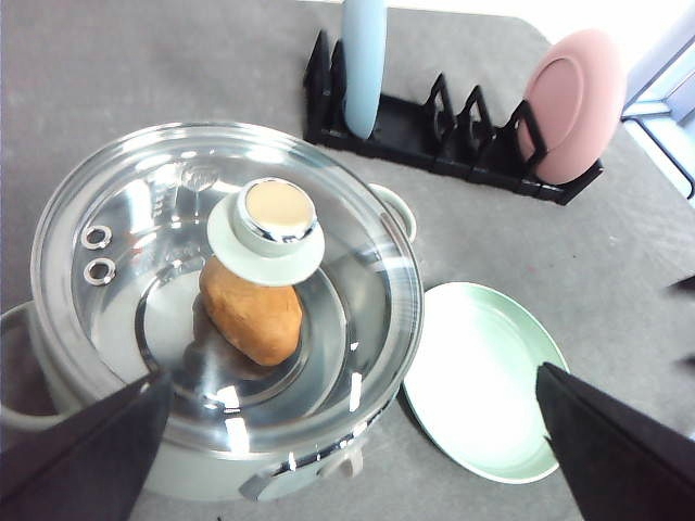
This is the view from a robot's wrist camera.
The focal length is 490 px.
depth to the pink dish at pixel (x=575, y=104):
60.6 centimetres
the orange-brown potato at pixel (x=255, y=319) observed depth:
34.8 centimetres
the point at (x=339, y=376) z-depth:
40.6 centimetres
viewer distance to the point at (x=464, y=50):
90.1 centimetres
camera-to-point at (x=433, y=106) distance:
69.9 centimetres
